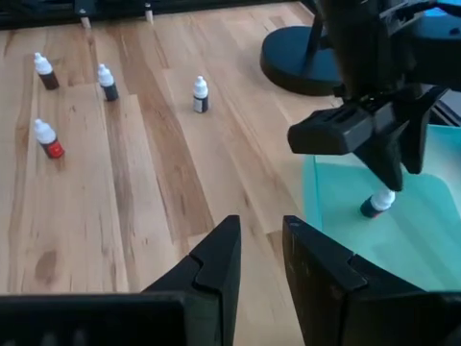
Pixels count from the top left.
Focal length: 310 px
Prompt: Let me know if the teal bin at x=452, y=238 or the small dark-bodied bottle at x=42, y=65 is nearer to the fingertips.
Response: the teal bin

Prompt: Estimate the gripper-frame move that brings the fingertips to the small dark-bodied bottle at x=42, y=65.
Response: left: 26.3 cm; up: 4.6 cm; forward: 33.2 cm

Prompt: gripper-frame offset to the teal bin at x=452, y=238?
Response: right: 21.0 cm; down: 11.6 cm; forward: 17.6 cm

